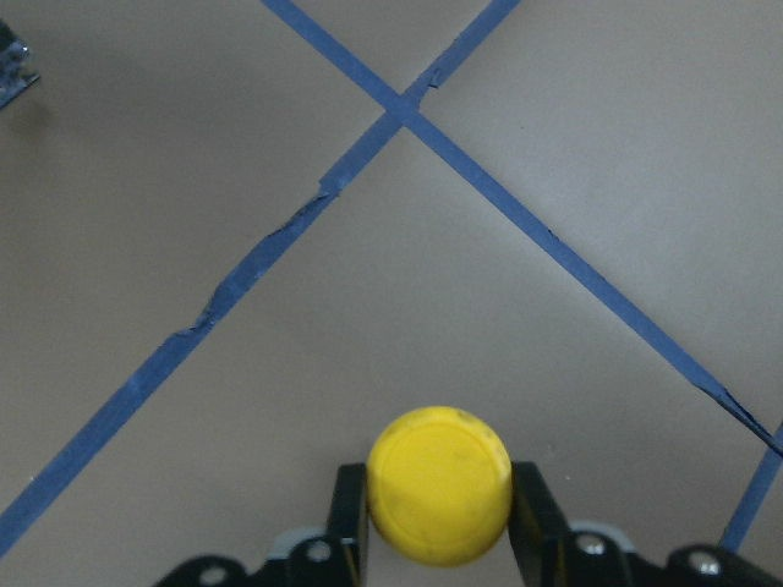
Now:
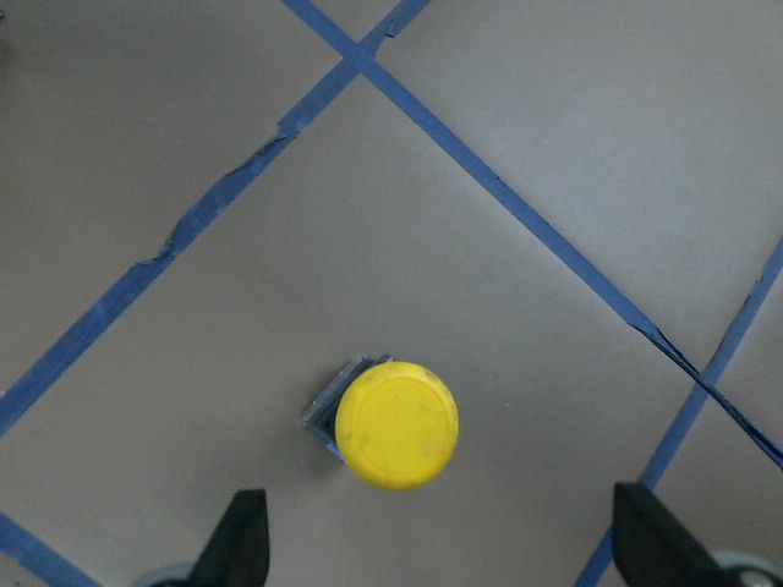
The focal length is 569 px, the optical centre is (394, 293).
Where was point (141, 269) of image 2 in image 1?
[178, 340]
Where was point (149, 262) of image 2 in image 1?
[187, 332]
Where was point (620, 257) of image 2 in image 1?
[682, 312]
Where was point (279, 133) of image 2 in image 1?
[321, 192]
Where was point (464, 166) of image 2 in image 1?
[514, 220]
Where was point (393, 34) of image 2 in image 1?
[436, 85]
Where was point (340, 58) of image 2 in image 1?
[383, 110]
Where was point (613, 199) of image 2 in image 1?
[671, 251]
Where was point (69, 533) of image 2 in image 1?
out of view
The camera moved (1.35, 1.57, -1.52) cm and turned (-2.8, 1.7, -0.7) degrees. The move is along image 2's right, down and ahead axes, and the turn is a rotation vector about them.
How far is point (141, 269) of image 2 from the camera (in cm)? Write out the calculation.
Same point in image 1: (178, 340)
Lens distortion: small
Without the rotation = (178, 340) rotated by (2.8, -1.7, 0.7) degrees = (159, 310)
Shift in y = 310 - 269 = 41 px
Pixels from centre = 310 - 293 = 17 px
Depth = (focal length * move down - pixels from centre * move ahead) / shift = (569 * 1.57 - 17 * (-1.52)) / 41 = (893.33 - (-25.84)) / 41 = 919.17 / 41 = 22.4 cm
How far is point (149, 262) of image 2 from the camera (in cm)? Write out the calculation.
Same point in image 1: (187, 332)
Lens distortion: small
Without the rotation = (187, 332) rotated by (2.8, -1.7, 0.7) degrees = (168, 302)
Shift in y = 302 - 262 = 40 px
Pixels from centre = 302 - 293 = 9 px
Depth = (focal length * move down - pixels from centre * move ahead) / shift = (569 * 1.57 - 9 * (-1.52)) / 40 = (893.33 - (-13.68)) / 40 = 907.01 / 40 = 22.7 cm
